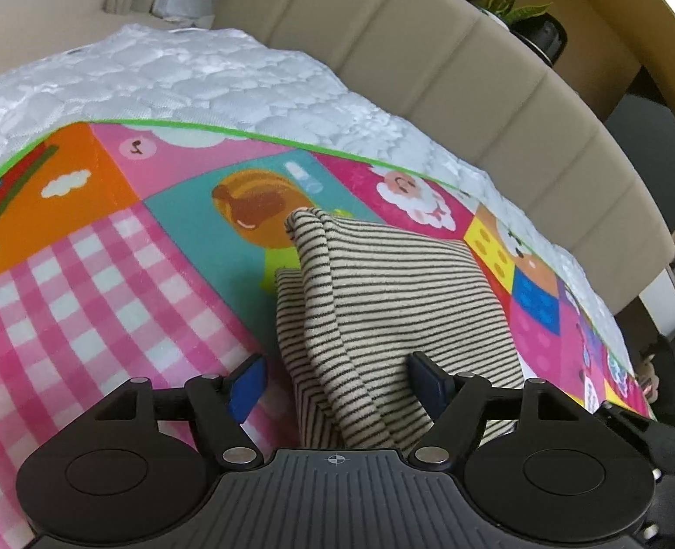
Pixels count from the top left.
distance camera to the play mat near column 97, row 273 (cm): 14.4
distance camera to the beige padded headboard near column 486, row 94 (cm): 56.8
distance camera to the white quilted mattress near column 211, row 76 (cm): 36.5
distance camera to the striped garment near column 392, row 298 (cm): 14.6
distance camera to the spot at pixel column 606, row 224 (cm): 63.3
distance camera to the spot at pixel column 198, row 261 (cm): 18.4
